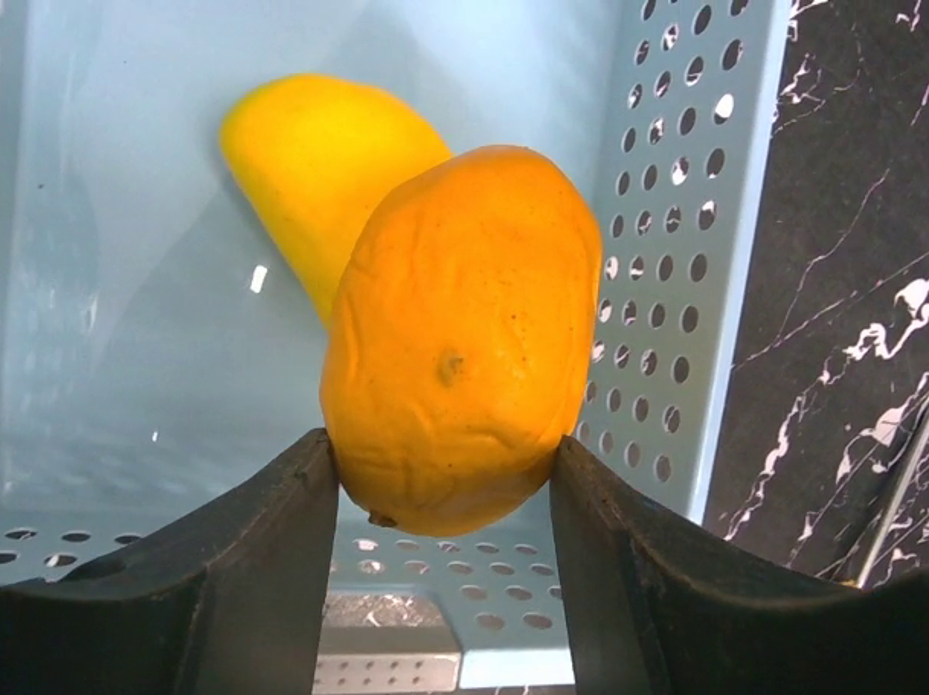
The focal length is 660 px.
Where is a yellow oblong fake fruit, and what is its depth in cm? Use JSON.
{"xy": [458, 354], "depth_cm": 11.8}
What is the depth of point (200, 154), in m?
0.21
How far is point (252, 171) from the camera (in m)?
0.19
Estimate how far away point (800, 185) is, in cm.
27.5
